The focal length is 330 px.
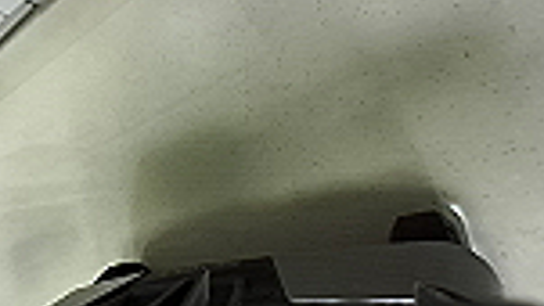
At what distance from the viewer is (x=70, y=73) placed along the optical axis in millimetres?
864

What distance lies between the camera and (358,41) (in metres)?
0.56

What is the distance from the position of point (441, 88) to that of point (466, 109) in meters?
0.05

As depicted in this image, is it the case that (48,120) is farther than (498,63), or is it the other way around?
(48,120)

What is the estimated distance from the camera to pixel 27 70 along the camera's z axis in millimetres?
948

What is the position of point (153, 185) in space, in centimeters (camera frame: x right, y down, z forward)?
(-27.2, 7.4, 73.8)

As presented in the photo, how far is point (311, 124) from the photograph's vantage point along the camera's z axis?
583 millimetres

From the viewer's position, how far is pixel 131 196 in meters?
0.77

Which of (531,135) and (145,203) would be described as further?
(145,203)

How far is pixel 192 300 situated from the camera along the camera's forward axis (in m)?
0.12

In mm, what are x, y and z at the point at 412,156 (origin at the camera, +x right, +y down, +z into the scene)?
(216, 5, 508)

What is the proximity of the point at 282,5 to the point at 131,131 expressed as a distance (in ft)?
1.48

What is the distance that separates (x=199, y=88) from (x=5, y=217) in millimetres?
834

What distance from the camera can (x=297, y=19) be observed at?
0.60 m

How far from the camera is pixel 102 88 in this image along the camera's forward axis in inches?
31.96

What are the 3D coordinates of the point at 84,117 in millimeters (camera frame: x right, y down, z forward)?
(-493, -95, 841)

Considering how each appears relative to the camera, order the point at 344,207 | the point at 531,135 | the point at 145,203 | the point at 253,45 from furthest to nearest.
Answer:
the point at 145,203
the point at 253,45
the point at 344,207
the point at 531,135

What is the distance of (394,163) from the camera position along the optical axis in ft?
1.70

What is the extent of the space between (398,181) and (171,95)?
1.640ft

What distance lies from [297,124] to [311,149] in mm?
54

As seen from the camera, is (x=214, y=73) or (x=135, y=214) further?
(x=135, y=214)

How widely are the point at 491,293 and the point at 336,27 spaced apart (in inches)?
17.82

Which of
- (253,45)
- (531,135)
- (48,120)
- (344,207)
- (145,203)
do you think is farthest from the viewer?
(48,120)
